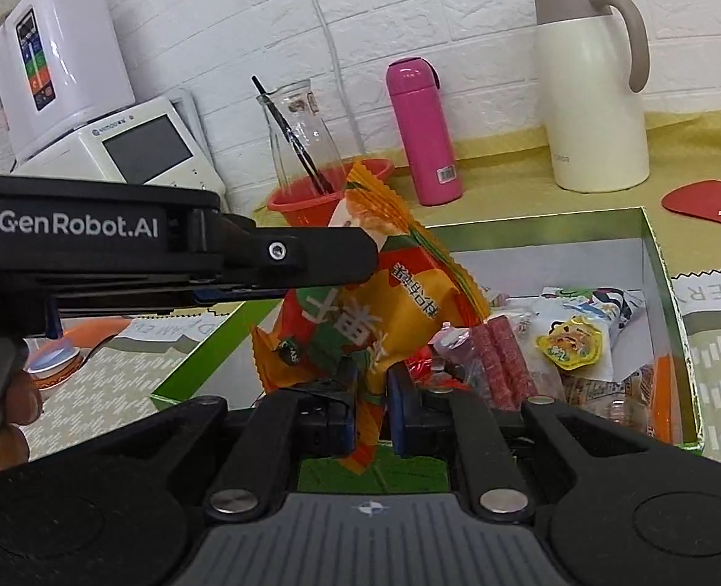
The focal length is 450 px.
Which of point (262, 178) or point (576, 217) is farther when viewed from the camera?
point (262, 178)

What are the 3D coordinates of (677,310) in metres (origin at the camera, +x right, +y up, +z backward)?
(0.144, -0.011, -0.174)

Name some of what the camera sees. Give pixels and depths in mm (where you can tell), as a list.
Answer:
- white appliance (124, 149): 634 mm
- packet (371, 284)
- green box (667, 299): 194 mm
- yellow sweet (575, 344): 221 mm

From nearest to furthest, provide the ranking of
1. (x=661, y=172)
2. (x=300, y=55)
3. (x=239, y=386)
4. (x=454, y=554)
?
(x=454, y=554) < (x=239, y=386) < (x=661, y=172) < (x=300, y=55)

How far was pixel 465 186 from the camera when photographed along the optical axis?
24.52 inches

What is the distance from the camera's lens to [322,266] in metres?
0.119

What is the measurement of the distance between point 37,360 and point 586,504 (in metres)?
0.879

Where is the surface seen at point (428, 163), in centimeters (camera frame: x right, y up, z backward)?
(8.9, 16.8, -58.0)

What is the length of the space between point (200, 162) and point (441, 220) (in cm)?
45.9

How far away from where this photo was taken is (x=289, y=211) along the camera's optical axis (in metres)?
0.569

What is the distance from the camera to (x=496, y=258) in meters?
0.333

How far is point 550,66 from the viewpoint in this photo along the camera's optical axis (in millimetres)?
456

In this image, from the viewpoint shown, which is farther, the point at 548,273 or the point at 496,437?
the point at 548,273

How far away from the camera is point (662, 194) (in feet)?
1.407

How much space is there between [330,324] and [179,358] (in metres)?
0.334

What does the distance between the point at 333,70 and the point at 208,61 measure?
0.793ft

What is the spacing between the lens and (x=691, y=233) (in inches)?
13.39

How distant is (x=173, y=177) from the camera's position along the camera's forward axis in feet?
2.300
